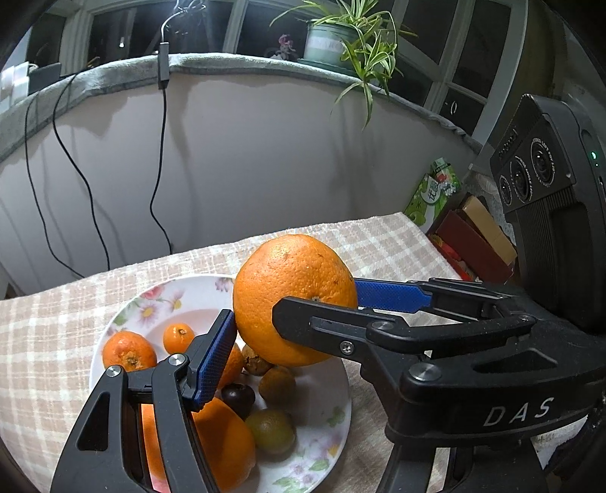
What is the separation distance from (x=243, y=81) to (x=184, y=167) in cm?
16.3

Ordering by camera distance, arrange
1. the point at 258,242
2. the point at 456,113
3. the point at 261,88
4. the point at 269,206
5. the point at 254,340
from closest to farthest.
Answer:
1. the point at 254,340
2. the point at 258,242
3. the point at 261,88
4. the point at 269,206
5. the point at 456,113

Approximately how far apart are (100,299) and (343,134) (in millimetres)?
479

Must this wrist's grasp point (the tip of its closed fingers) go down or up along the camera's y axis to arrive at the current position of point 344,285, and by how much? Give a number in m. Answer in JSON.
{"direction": "up", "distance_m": 0.018}

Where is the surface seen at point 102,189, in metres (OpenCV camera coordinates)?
(-0.310, -0.100, 0.261)

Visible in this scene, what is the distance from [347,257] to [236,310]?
18.9 centimetres

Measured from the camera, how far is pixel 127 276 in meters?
0.185

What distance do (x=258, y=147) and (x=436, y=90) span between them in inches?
72.37

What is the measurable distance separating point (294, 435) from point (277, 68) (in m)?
0.419

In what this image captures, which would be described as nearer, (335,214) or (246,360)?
(246,360)

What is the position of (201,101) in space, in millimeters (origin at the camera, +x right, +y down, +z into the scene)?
(-138, -215, 260)

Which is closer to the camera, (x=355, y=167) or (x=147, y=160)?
(x=147, y=160)

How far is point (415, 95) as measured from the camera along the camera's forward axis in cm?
130.7

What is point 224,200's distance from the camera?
409 mm

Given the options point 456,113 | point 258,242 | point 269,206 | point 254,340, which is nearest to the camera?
point 254,340

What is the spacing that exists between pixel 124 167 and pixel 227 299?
282 millimetres

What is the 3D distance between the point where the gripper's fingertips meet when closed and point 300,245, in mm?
40

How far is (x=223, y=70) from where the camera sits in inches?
9.32

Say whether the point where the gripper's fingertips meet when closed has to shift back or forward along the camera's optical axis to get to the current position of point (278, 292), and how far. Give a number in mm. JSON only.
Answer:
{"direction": "back", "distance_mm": 26}

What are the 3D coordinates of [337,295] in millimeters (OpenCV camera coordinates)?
(19, 21, 111)

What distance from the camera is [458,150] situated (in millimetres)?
661

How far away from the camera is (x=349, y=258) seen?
277 mm

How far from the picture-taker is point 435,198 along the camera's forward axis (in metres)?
0.649

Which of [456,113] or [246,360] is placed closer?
[246,360]

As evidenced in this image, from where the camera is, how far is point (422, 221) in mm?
715

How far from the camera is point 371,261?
0.281 m

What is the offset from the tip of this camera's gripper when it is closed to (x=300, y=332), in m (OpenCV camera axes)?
(0.001, -0.003, -0.041)
